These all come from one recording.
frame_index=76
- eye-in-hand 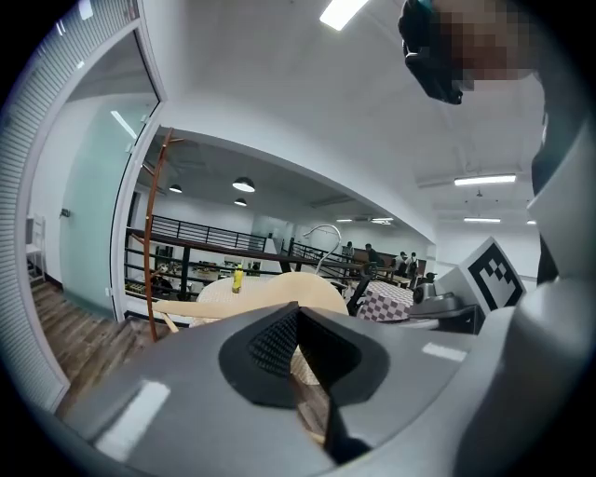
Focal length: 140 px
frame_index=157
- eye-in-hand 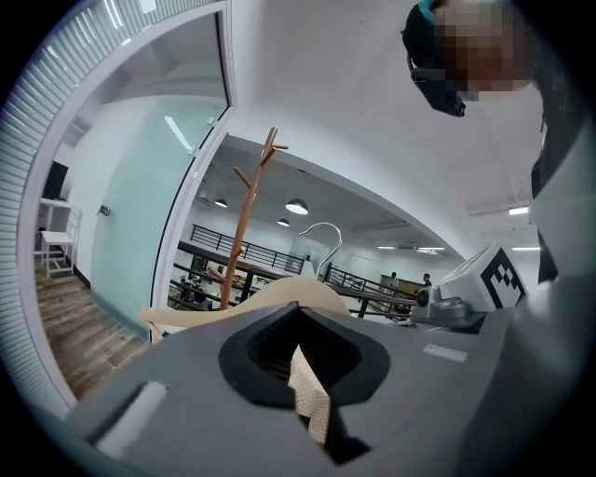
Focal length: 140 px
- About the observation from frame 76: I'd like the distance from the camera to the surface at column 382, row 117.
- 1.87 m.
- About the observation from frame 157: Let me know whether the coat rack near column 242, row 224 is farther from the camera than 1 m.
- no
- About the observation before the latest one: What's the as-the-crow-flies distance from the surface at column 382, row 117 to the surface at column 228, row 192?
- 6.58 m or so.
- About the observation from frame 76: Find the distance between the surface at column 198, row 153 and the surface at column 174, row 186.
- ~2.17 m
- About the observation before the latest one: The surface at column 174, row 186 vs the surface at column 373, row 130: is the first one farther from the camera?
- yes
